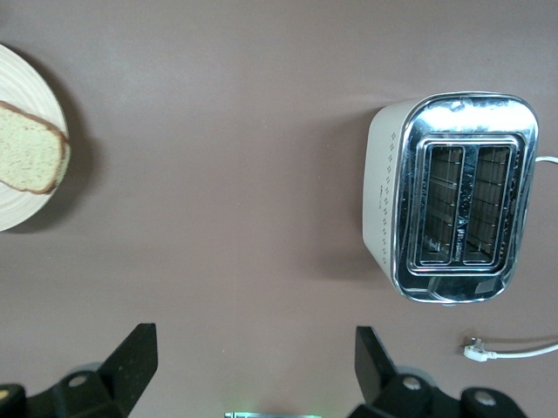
- jaws-to-toaster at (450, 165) translation (inches; positive means right and down and forward): (+8, -3, +9)
